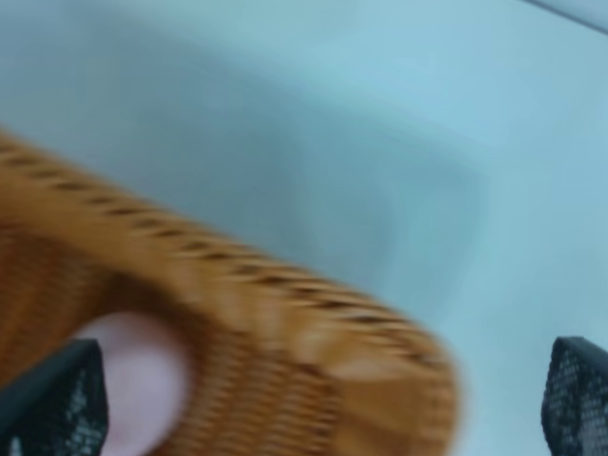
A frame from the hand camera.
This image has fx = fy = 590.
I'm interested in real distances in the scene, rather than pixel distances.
**Now find how far the point at (514, 167) is from the point at (172, 321). Tell me briefly.**
Best guess: 20.0 centimetres.

**Identify whichever of the point at (172, 321) and the point at (440, 362) lies farther from the camera. Tell me briefly.**
That's the point at (172, 321).

**The point at (514, 167) or the point at (133, 407), which one's closer? Tell me briefly.**
The point at (133, 407) is closer.

